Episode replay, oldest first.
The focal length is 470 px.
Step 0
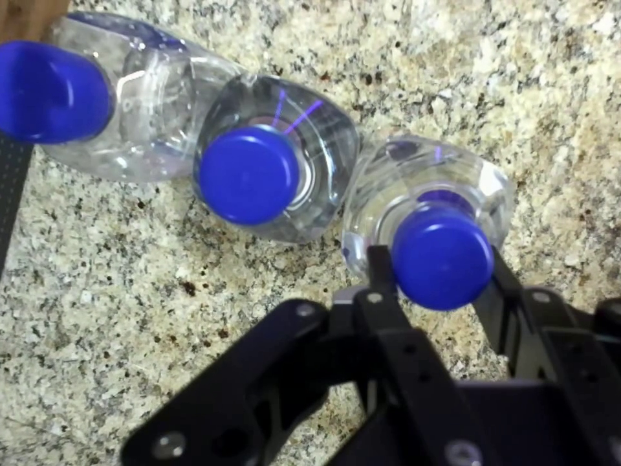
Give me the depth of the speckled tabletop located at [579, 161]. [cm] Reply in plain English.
Estimated at 30.4 centimetres.
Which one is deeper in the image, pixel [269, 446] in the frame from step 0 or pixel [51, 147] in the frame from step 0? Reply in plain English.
Pixel [51, 147] in the frame from step 0 is the more distant one.
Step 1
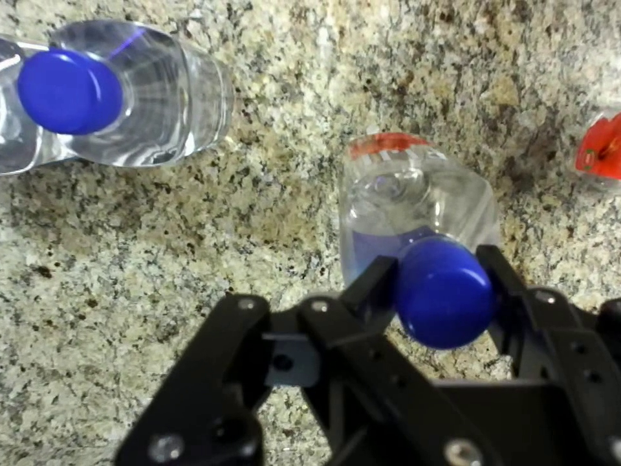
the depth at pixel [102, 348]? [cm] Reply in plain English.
Its depth is about 39.8 centimetres.
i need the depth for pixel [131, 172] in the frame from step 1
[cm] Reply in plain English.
Its depth is about 36.1 centimetres.
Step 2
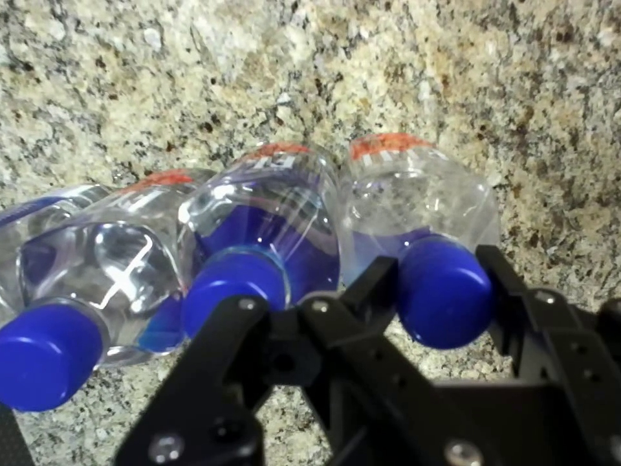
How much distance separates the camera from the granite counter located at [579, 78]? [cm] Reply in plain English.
Roughly 28.3 centimetres.
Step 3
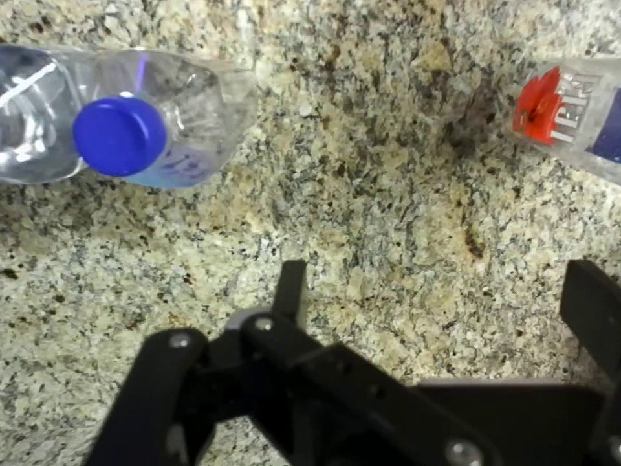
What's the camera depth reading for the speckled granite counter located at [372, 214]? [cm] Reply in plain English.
It's about 38.1 centimetres away.
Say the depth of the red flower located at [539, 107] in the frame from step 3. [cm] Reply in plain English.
Estimated at 29.3 centimetres.
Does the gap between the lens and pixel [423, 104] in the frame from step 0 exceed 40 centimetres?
Nope
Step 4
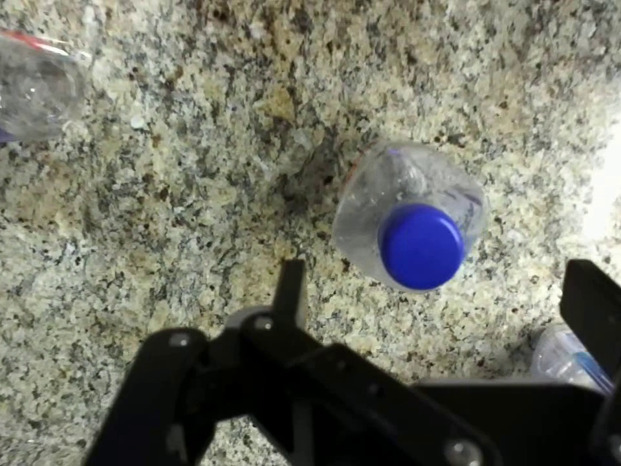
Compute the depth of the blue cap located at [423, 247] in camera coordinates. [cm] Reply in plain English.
Around 16.4 centimetres.
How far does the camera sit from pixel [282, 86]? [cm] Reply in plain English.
I'd estimate 33.2 centimetres.
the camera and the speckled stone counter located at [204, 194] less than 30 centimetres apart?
Nope
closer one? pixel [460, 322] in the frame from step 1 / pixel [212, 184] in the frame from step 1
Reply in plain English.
That's pixel [460, 322] in the frame from step 1.
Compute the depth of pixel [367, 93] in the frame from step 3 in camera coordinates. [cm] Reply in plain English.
35.0 centimetres.
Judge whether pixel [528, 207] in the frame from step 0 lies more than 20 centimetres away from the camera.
Yep
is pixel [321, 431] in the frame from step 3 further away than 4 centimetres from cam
Yep
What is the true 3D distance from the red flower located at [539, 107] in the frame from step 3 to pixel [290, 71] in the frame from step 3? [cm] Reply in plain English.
Looks like 17.3 centimetres.
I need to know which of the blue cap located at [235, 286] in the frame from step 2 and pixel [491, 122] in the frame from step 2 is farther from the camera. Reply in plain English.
Pixel [491, 122] in the frame from step 2 is further away.
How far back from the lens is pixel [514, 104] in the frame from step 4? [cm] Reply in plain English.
I'd say 31.9 centimetres.
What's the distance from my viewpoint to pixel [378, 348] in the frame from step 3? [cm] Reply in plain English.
It's roughly 42.3 centimetres from the lens.
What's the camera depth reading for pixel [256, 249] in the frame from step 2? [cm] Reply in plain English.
I'd say 16.3 centimetres.
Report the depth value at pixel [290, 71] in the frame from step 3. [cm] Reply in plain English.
Close to 34.6 centimetres.
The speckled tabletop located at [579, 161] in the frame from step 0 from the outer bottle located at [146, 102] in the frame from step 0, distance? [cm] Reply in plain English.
Approximately 27.1 centimetres.
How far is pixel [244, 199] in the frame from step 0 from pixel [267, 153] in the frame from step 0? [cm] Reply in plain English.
My estimate is 1.6 centimetres.
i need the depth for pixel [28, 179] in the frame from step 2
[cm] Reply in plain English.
Around 32.3 centimetres.
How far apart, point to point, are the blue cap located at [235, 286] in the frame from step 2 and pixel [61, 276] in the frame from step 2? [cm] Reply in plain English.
Roughly 7.8 centimetres.
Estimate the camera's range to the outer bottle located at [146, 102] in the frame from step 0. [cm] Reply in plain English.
Maybe 17.8 centimetres.
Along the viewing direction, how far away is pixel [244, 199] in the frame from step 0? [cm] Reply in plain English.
It's about 14.7 centimetres away.
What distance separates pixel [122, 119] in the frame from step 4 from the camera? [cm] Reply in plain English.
34.8 centimetres, roughly.
